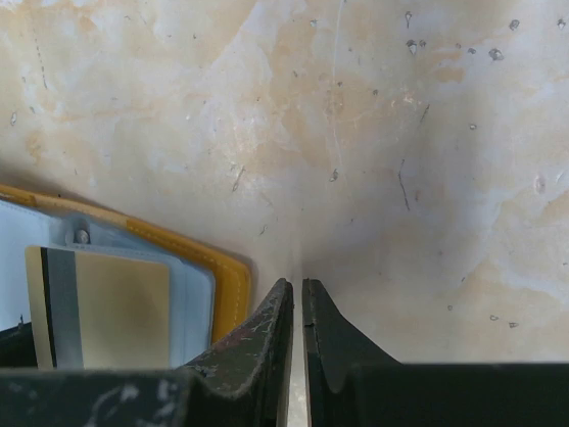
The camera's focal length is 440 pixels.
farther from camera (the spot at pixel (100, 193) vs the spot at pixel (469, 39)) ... spot at pixel (100, 193)
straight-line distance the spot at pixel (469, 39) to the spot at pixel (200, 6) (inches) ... 3
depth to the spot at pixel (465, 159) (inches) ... 5
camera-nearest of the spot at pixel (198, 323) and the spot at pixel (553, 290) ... spot at pixel (553, 290)
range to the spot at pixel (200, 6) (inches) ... 6
